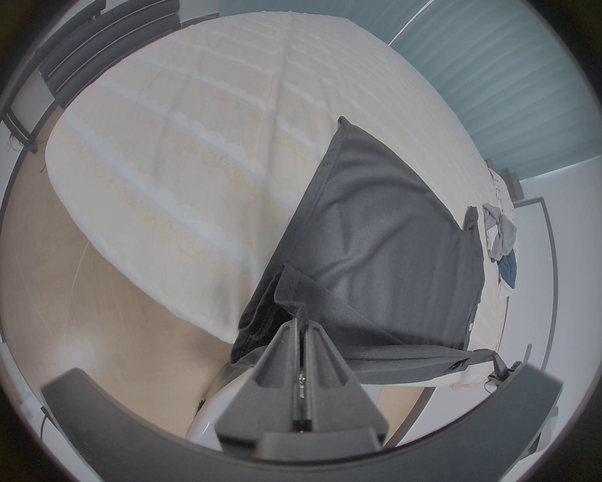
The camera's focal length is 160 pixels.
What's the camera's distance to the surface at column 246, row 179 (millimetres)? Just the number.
145
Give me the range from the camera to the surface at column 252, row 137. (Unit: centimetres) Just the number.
15.2
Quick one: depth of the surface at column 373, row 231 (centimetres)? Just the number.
18.3
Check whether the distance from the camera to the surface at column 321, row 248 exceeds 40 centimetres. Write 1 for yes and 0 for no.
0
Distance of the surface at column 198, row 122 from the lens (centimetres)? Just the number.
13.3
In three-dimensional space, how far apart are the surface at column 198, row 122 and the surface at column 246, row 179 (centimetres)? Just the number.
9.0
